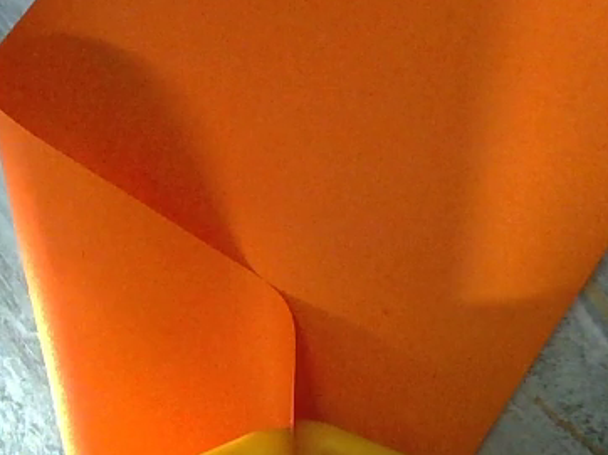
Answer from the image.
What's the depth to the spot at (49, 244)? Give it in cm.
12.0
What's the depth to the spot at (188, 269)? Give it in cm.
10.3
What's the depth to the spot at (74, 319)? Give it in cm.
11.7
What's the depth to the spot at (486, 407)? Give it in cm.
8.3
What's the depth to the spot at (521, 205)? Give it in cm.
7.9
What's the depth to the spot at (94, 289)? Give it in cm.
11.4
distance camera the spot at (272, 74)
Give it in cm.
9.5
